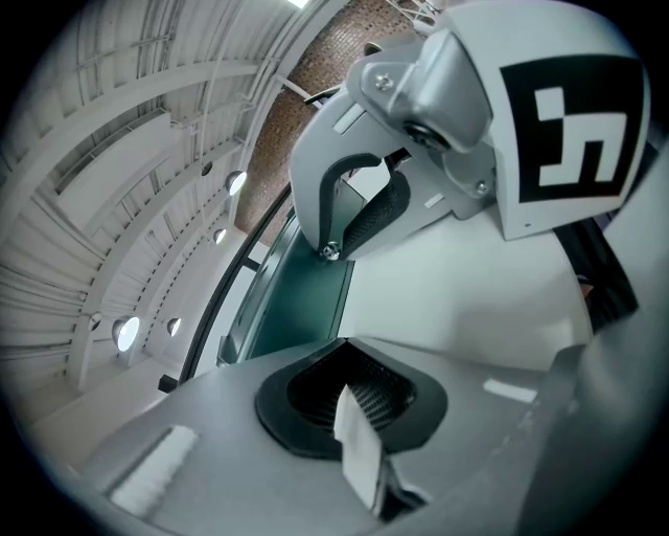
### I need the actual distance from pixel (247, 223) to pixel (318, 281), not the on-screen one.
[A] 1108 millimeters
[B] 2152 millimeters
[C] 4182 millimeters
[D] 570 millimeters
C

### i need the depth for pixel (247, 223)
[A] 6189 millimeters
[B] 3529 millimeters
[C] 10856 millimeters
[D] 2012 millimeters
B

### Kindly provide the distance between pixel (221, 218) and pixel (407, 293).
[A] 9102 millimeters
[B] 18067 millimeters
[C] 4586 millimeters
C

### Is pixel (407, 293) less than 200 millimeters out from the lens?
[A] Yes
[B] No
A

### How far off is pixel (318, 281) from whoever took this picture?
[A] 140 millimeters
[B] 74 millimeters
A

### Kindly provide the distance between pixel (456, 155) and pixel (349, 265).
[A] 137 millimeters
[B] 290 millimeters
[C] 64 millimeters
A

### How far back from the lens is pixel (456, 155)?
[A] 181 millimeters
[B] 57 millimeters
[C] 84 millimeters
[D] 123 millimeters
B

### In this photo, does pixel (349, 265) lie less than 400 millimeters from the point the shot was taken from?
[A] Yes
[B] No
A

